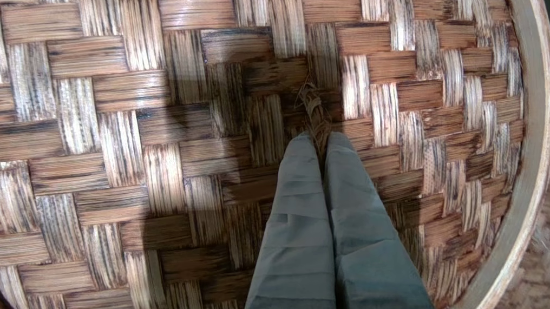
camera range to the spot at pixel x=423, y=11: 0.162 m
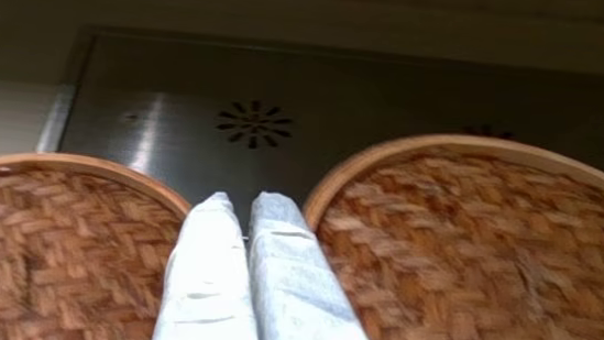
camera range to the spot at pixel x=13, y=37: 0.717 m
